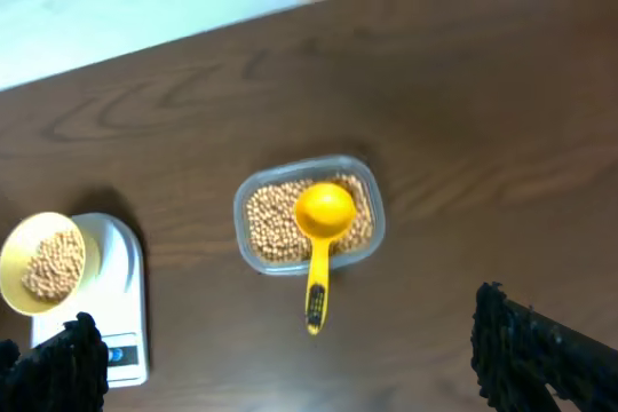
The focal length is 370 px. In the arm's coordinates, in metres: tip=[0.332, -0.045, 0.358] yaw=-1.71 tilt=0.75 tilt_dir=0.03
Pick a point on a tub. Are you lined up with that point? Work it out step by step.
Tub: pixel (272, 229)
Going straight down, the gripper lands at: (318, 326)
Offset right in the image ≈ -0.051 m
Offset up in the image ≈ 0.106 m
Image right, in the arm's axes = (cos(yaw), sin(yaw)) = (cos(-1.71), sin(-1.71)) = (-0.139, -0.990)
Image up, in the arm's axes = (-sin(yaw), cos(yaw)) = (0.990, -0.139)
Move = offset right × image right + offset up × image up = -0.051 × (-0.139, -0.990) + 0.106 × (0.990, -0.139) = (0.112, 0.036) m
Target = tip + move = (0.332, -0.045) + (0.112, 0.036) = (0.444, -0.009) m
Distance to move = √(0.112² + 0.036²) = 0.118 m
Lined up (within 0.02 m)? 0.118 ≥ 0.02, so no
